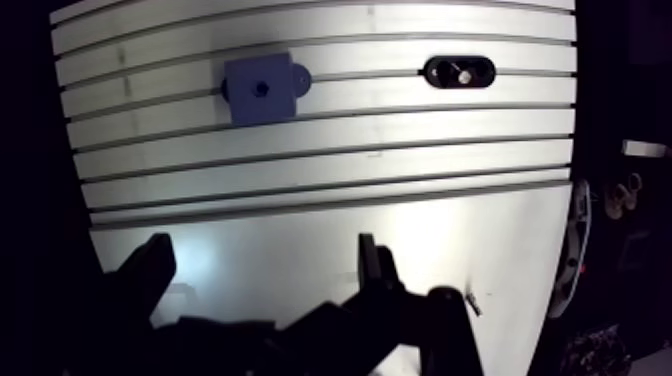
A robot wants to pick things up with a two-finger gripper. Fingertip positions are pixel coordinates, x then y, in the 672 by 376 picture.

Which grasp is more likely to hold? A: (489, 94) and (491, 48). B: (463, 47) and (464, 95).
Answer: B

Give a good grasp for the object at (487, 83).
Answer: [[462, 95], [465, 47]]

